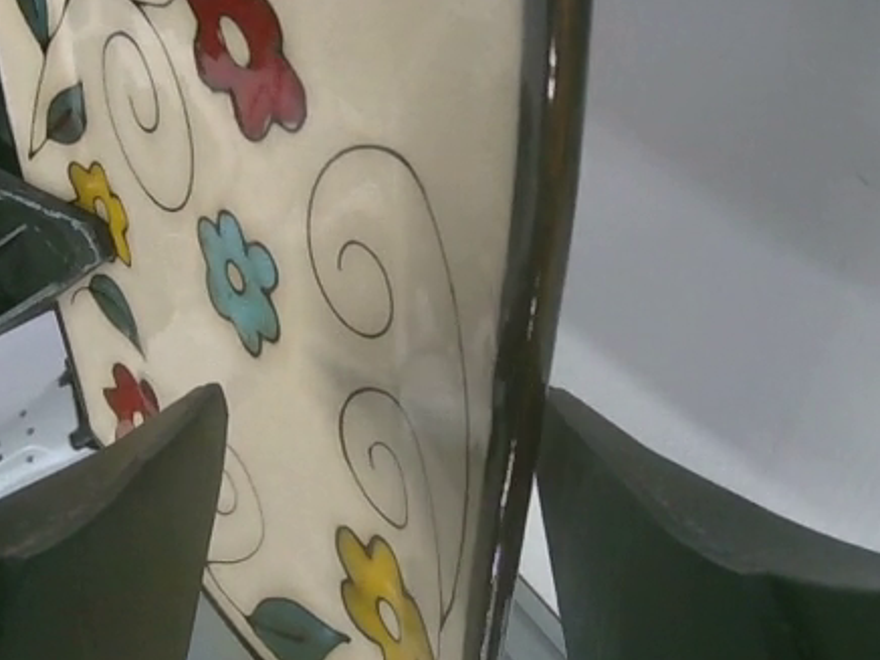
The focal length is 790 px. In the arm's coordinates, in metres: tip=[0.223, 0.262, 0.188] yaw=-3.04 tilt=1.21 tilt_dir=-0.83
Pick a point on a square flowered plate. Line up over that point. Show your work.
Square flowered plate: at (291, 49)
Going straight down, the gripper lands at: (374, 404)
Gap right in the image ≈ 0.013 m (as if seen from straight overhead; perspective puts the point's pixel left of the landing spot)
Gap up in the image ≈ 0.059 m
Image right, in the arm's axes = (cos(yaw), sin(yaw)) = (cos(-3.04), sin(-3.04)) = (-0.995, -0.101)
Image up, in the arm's axes = (-sin(yaw), cos(yaw)) = (0.101, -0.995)
Move = gap right * image right + gap up * image up = 0.013 * (-0.995, -0.101) + 0.059 * (0.101, -0.995) = (-0.007, -0.060) m
Goal = tip + move = (0.223, 0.262) + (-0.007, -0.060) = (0.216, 0.202) m
Distance to move = sqrt((-0.007)^2 + (-0.060)^2) = 0.060 m
Lined up before the move (within 0.02 m)? 0.060 >= 0.02, so no
